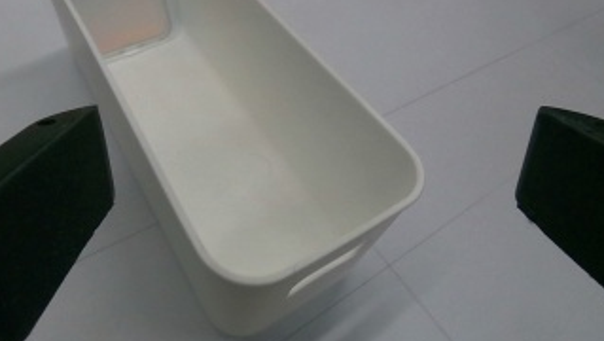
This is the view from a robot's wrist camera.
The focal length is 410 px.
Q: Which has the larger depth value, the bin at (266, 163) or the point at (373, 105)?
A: the point at (373, 105)
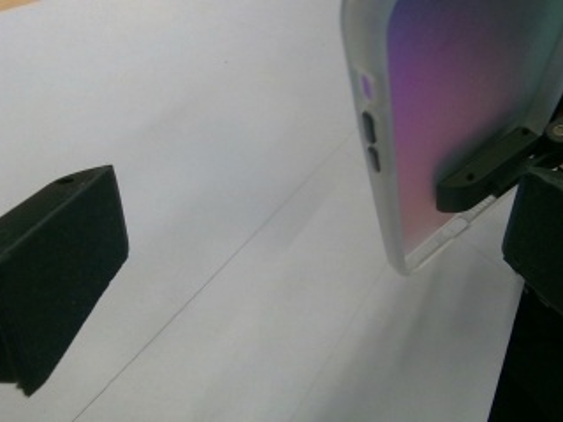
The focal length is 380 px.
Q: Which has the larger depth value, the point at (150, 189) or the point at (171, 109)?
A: the point at (171, 109)
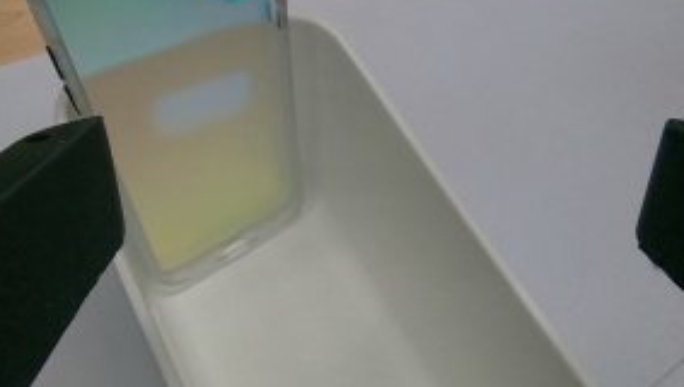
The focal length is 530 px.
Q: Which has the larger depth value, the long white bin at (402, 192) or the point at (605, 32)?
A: the point at (605, 32)
